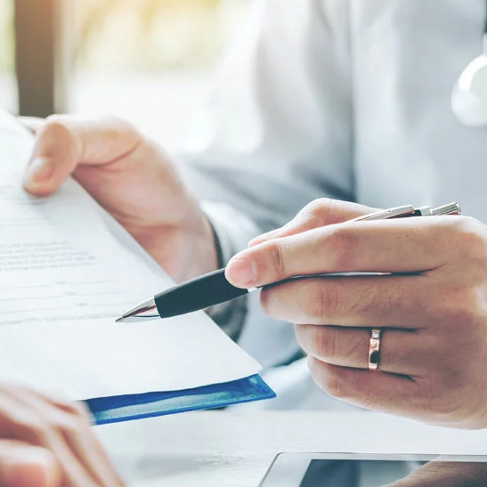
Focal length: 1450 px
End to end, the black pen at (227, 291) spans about 5 in.
